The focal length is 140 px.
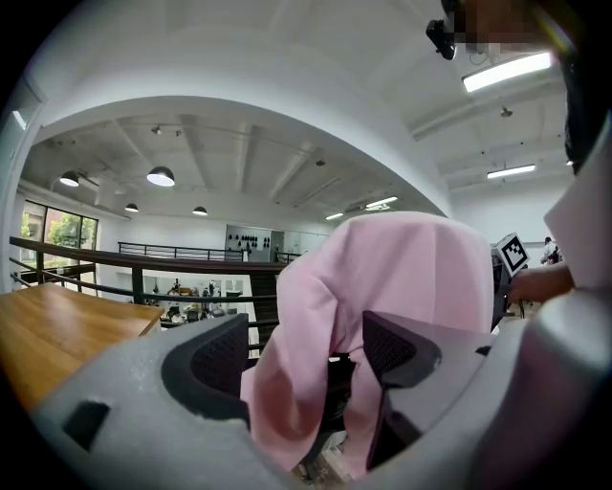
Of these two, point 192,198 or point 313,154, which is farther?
point 192,198

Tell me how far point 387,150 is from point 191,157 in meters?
4.783

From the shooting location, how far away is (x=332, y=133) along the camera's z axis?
1.138m

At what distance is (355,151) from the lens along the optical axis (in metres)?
1.335

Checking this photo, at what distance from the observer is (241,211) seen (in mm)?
5721

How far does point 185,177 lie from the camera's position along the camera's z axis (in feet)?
13.207

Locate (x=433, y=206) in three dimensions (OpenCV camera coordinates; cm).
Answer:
(270.4, -81.1, 239.1)

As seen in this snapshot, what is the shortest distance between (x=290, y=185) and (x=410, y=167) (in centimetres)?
406.7

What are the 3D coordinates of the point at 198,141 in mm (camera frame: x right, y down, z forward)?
(-2742, -2652, 2690)

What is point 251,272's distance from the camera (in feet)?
2.824

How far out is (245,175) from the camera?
4.584m

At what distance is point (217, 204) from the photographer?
526.1 cm

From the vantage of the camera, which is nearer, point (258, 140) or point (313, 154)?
point (258, 140)

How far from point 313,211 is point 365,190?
2791 millimetres

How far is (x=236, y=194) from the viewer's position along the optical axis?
18.400ft

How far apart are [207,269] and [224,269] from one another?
3.85 inches

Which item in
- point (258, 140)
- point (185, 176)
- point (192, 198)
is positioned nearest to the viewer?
point (258, 140)

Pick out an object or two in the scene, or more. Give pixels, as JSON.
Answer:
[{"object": "pink garment", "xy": [382, 286]}]
